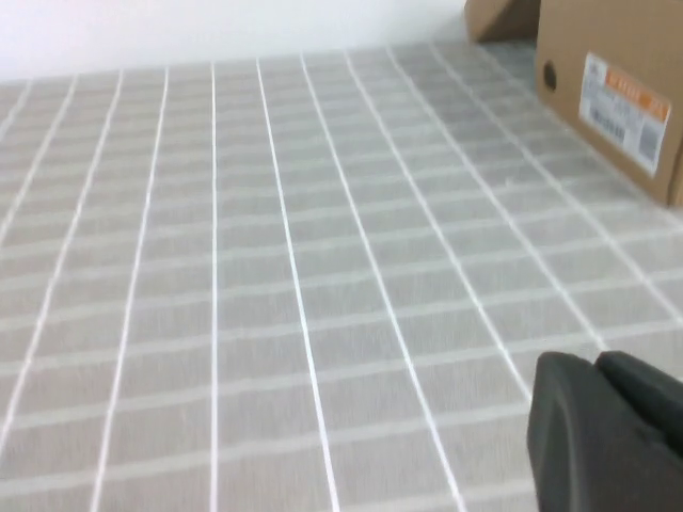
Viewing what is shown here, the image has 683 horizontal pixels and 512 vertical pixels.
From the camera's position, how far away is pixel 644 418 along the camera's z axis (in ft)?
0.266

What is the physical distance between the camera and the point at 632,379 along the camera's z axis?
9.5 centimetres

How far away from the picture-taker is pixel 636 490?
47mm

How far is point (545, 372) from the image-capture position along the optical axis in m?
0.108

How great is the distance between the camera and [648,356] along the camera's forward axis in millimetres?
313

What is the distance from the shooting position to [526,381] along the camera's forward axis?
307mm

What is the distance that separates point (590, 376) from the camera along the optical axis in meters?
0.095

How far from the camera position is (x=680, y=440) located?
70mm

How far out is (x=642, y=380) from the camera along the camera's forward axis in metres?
0.095
